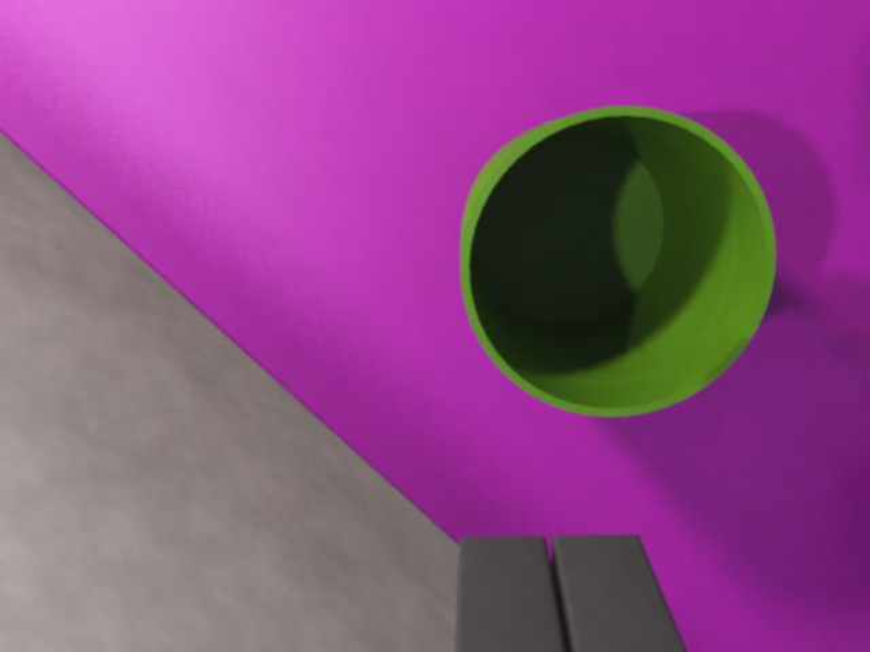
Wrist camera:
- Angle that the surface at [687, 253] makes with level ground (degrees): 89
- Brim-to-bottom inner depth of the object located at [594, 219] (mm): 81
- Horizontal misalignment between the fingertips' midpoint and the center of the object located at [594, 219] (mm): 31
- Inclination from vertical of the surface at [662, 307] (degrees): 1
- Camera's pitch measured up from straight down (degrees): 13
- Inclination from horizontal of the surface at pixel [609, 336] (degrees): 89
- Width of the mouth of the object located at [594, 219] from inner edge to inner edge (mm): 62
